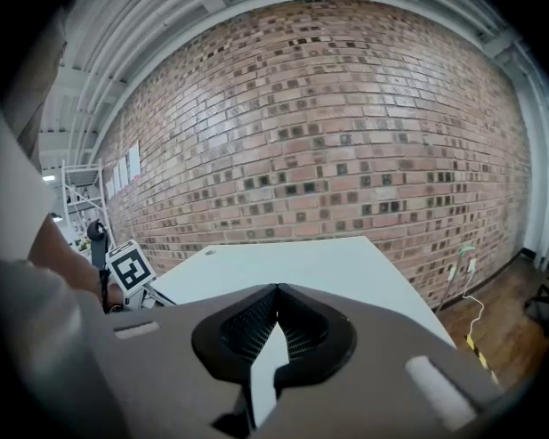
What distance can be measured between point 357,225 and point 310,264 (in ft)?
0.985

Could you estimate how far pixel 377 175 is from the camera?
1.507 ft

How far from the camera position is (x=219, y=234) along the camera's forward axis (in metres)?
0.707

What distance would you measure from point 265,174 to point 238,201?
187mm

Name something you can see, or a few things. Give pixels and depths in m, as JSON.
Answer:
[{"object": "brick wall", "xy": [329, 128], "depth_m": 0.464}]

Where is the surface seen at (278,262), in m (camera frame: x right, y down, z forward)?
(0.012, 0.148, 0.450)

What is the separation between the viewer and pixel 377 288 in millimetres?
232

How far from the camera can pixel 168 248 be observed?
862 millimetres

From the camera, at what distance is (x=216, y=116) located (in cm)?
55.4

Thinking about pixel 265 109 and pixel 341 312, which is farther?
pixel 265 109

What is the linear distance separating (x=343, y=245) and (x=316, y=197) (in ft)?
0.738

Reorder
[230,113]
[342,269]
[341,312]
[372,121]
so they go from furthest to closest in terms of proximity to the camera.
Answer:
1. [230,113]
2. [372,121]
3. [342,269]
4. [341,312]

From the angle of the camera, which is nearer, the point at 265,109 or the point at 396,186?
the point at 396,186

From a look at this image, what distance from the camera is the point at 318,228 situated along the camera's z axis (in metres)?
0.574

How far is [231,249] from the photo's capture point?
621 mm

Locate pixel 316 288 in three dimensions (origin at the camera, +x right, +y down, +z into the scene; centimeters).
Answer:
(9.8, 16.5, 28.9)

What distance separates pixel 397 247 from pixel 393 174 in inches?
13.67

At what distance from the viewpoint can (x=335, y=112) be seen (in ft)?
1.439
